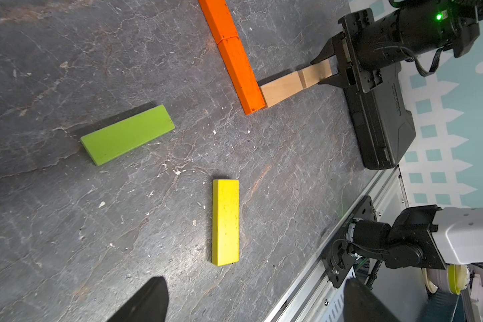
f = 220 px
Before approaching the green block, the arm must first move 11.2 centimeters left and 2.1 centimeters up.
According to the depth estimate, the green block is 19.8 centimeters from the camera.
